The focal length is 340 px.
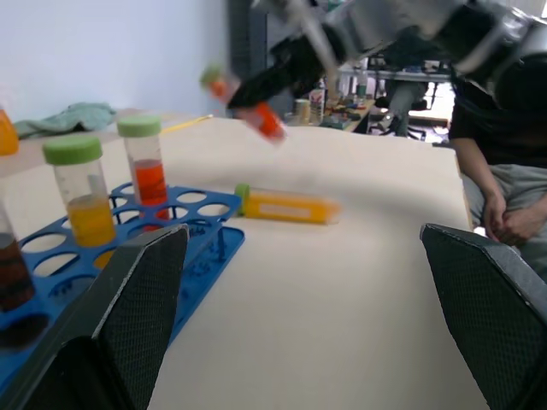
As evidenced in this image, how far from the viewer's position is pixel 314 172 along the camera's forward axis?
1.627 feet

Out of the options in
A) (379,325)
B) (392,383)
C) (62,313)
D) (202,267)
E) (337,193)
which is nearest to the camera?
(62,313)

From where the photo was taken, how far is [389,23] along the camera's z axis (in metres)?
0.331

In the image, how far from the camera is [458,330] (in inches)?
3.17

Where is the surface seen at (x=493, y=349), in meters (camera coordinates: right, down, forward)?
(0.045, 0.029, 0.068)

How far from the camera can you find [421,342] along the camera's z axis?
0.719 feet

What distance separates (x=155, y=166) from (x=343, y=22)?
0.771ft

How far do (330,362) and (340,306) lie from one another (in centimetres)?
5.2

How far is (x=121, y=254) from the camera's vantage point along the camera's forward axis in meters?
0.073

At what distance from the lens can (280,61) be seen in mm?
359

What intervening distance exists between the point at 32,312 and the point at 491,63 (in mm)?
401

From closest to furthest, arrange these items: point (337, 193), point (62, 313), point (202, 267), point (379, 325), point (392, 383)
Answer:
point (62, 313) → point (392, 383) → point (379, 325) → point (202, 267) → point (337, 193)

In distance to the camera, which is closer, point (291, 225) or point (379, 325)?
point (379, 325)

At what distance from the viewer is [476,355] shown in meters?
0.074

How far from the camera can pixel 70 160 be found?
0.209 meters

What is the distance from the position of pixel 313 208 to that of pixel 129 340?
0.304m

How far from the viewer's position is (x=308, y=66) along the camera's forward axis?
35.7 cm

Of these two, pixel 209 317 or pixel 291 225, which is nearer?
pixel 209 317

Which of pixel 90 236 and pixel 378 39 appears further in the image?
pixel 378 39

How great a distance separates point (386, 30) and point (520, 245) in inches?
30.73

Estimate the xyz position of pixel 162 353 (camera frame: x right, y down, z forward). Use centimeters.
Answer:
(-2.6, 3.5, 7.9)

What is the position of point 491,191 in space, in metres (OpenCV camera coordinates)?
(0.597, -0.040, 0.923)

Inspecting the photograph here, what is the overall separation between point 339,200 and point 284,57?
17.5 cm
